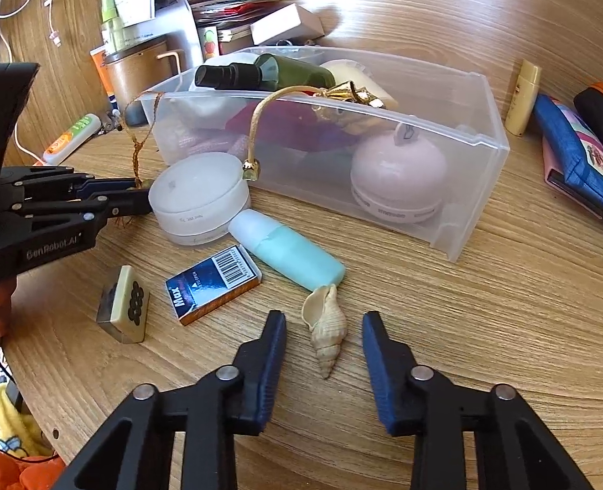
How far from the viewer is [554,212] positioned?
0.566ft

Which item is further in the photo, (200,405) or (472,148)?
(472,148)

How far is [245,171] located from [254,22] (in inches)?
12.04

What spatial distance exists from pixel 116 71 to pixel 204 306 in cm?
33.7

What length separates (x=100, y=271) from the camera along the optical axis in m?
0.159

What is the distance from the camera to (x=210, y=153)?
0.182m

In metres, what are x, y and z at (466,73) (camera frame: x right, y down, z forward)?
(0.143, -0.155, 0.184)

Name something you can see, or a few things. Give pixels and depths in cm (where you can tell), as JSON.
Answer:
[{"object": "white round jar", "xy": [197, 204], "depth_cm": 14.9}, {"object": "teal bottle", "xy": [288, 252], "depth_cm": 14.3}, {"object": "mahjong tile", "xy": [127, 308], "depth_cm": 11.8}, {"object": "blue pouch", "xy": [585, 157]}, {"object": "cream spiral shell", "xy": [324, 331], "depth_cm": 11.4}, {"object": "blue Max box", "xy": [212, 282], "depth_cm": 14.1}]

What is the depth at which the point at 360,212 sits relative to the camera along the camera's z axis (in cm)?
16.8

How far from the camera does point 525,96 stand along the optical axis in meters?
0.220

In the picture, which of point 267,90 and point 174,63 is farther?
point 174,63

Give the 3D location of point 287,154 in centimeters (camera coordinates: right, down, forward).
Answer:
(-0.9, -5.2, 15.9)

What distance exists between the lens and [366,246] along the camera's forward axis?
0.160 m

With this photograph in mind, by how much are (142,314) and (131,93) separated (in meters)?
0.306

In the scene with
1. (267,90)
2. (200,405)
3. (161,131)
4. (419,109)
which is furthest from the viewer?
(419,109)

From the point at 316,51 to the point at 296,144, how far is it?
0.547 feet

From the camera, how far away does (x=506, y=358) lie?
0.106 m

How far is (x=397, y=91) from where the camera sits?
23.2 centimetres
